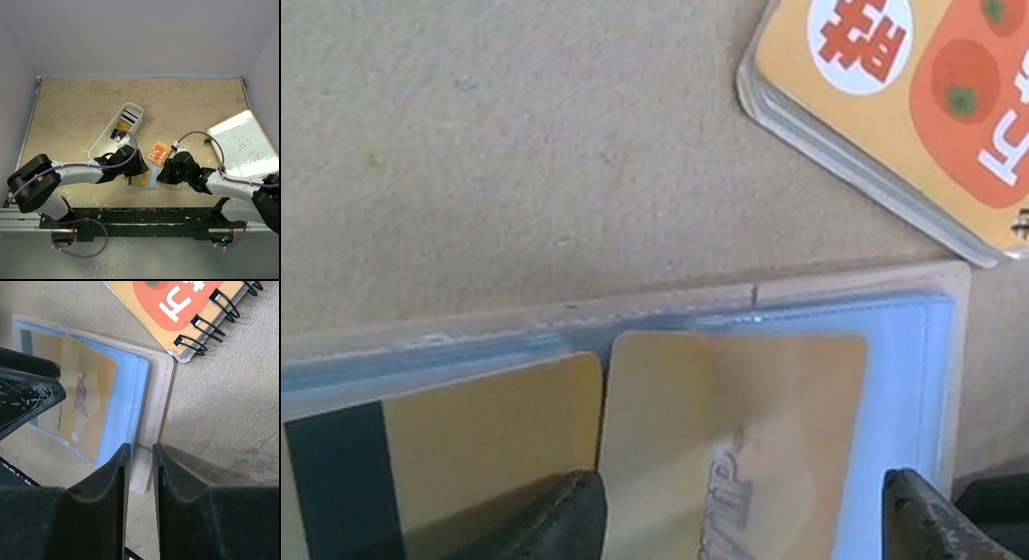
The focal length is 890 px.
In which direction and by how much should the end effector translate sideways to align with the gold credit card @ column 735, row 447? Looks like 0.2 cm to the left.
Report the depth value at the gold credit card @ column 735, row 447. Estimated at 17.1 cm.
